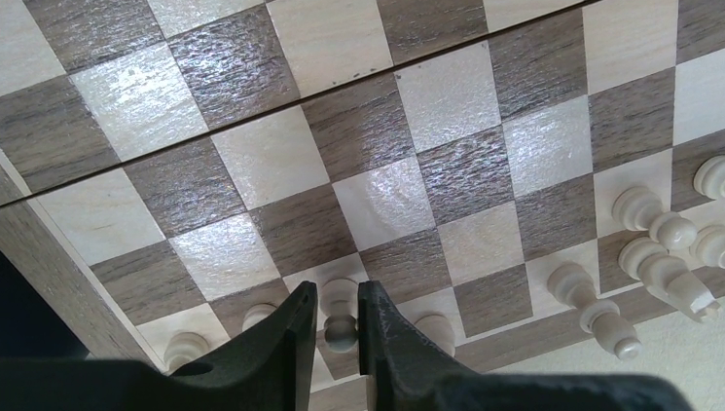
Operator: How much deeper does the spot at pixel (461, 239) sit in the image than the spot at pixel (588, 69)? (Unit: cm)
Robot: 2.2
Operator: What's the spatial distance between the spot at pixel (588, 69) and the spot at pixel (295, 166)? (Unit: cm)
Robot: 10.2
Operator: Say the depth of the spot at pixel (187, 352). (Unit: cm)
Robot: 15.9
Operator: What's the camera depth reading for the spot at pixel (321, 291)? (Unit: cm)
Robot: 16.1
